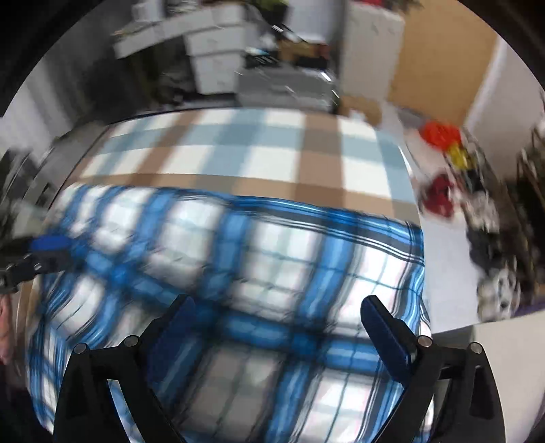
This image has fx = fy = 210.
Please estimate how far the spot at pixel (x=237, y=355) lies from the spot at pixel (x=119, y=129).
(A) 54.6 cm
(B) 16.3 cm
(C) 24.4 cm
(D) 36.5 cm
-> (A)
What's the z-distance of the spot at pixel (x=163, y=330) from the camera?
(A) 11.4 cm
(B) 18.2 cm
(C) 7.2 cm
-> (C)
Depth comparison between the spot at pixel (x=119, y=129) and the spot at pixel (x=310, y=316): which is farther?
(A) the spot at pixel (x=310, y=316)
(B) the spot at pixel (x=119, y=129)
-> (B)
